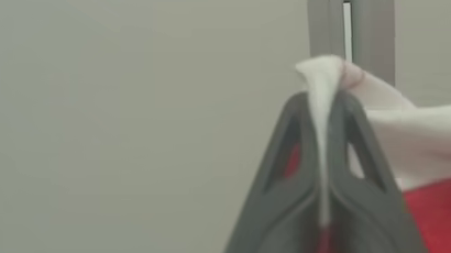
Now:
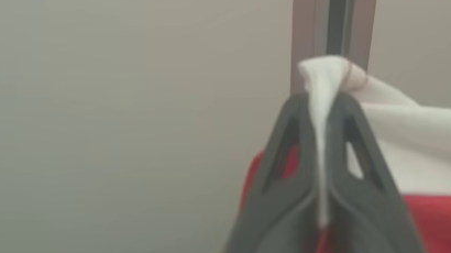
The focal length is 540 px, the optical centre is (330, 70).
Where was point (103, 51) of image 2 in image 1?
out of view
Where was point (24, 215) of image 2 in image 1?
out of view
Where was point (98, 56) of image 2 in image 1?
out of view
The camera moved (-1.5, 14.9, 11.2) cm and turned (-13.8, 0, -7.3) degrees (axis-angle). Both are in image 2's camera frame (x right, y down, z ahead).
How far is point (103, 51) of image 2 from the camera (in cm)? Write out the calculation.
In image 1: out of view, so can't triangulate
Depth ≈ 39.9 cm
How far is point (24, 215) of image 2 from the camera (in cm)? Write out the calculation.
In image 1: out of view, so can't triangulate
Depth ≈ 44.1 cm
